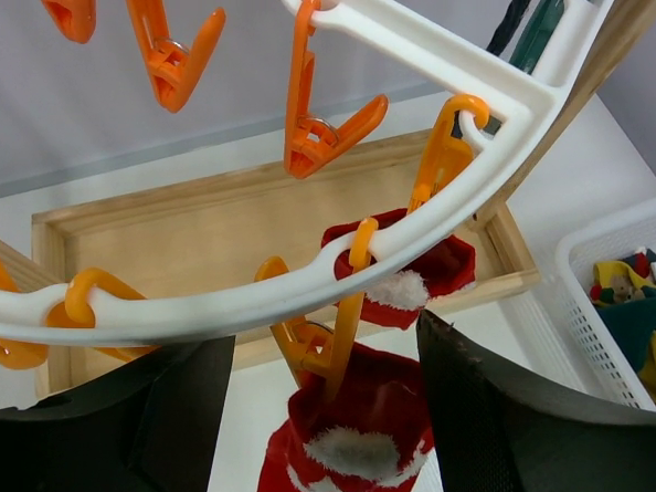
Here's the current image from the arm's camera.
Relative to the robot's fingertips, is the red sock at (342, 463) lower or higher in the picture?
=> In the picture, the red sock at (342, 463) appears lower than the robot's fingertips.
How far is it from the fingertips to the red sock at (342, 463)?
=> The gap between the jaw tips and the red sock at (342, 463) is about 5.0 cm.
